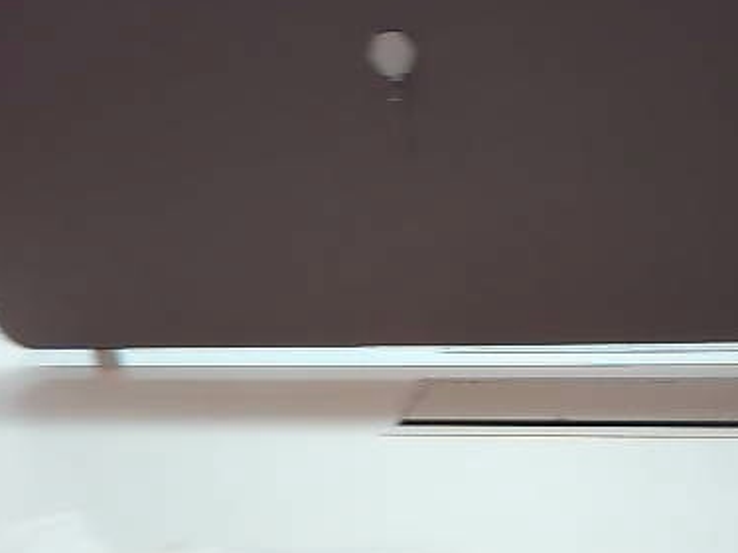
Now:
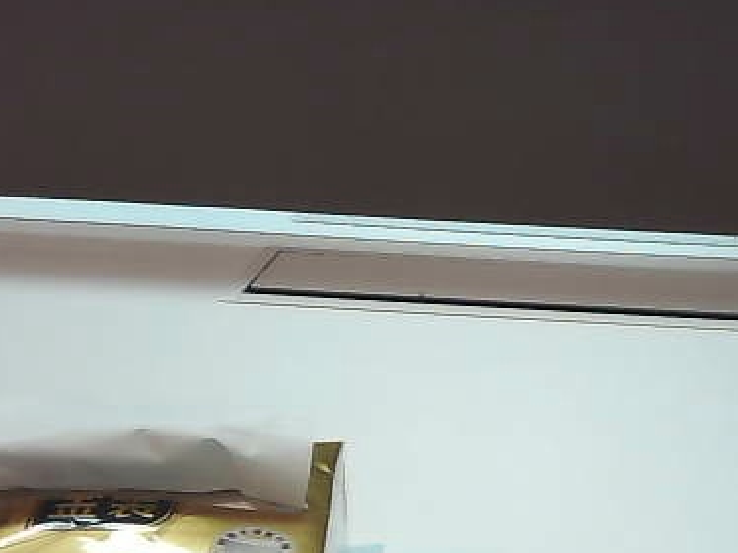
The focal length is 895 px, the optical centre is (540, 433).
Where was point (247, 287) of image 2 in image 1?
[401, 419]
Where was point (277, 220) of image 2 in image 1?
[427, 353]
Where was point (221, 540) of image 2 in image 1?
out of view
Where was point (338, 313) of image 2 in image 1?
[485, 440]
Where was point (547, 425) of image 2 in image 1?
[689, 546]
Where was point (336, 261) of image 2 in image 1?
[482, 389]
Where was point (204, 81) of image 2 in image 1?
[363, 237]
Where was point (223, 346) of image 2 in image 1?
[382, 478]
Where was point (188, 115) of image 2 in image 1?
[349, 267]
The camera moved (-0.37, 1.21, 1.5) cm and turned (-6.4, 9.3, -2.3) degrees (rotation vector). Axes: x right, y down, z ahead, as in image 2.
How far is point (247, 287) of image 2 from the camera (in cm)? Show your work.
In image 1: (401, 419)
Lens distortion: small
Without the rotation = (401, 419) rotated by (6.4, -9.3, 2.3) degrees = (248, 307)
Shift in y = 307 - 287 = 20 px
Pixels from centre = 307 - 433 = -126 px
Depth = (focal length · move down - pixels from centre · move ahead) / shift = (895 · 1.21 - (-126) · 1.5) / 20 = (1082.95 - (-189)) / 20 = 1271.95 / 20 = 63.6 cm
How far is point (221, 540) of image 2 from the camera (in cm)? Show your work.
In image 1: out of view, so can't triangulate
Depth by eye ≈ 27.0 cm
